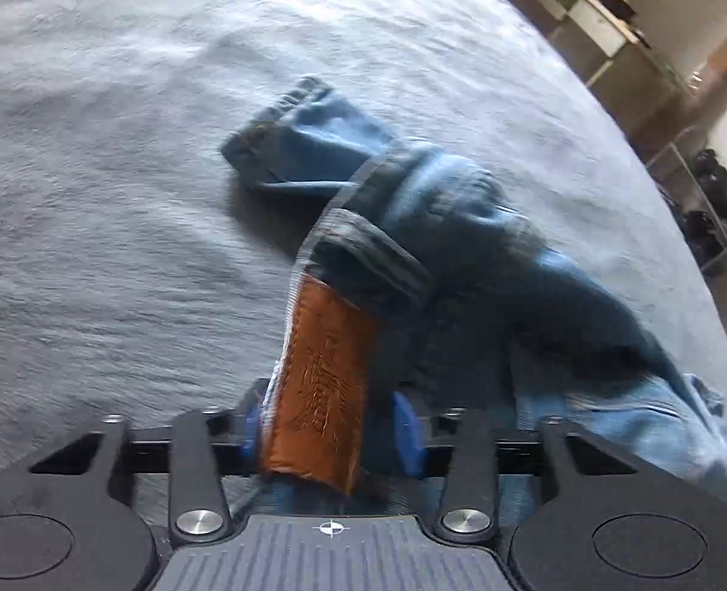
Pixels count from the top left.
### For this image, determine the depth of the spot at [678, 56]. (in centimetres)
134.5 centimetres

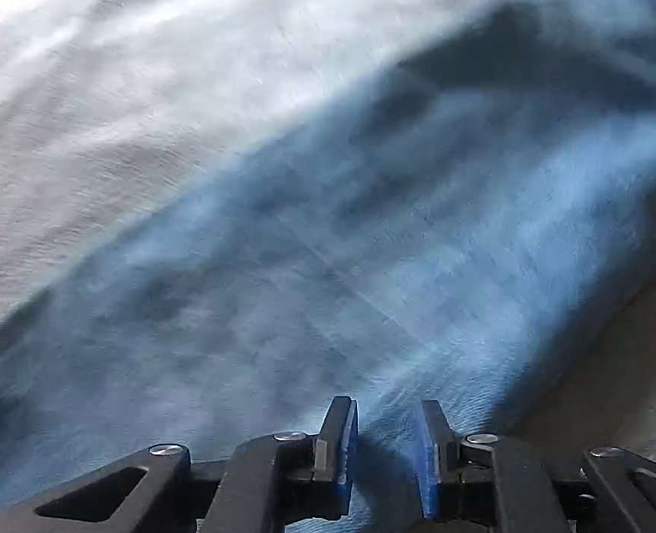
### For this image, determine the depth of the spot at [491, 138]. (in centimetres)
20.0 centimetres

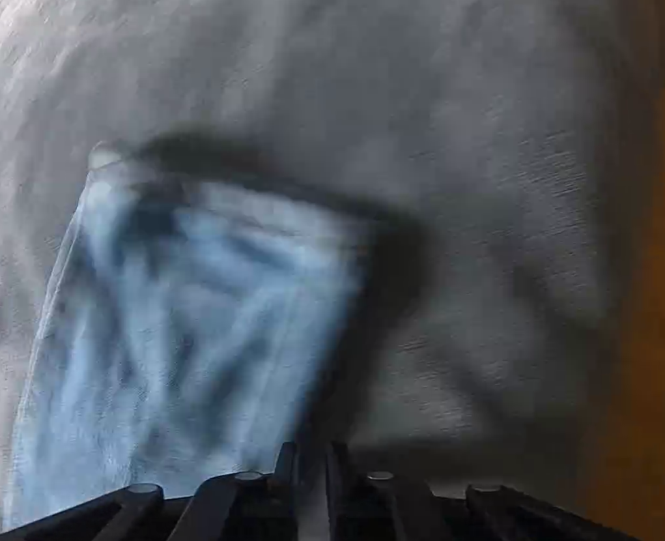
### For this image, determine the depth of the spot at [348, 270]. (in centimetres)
15.6 centimetres

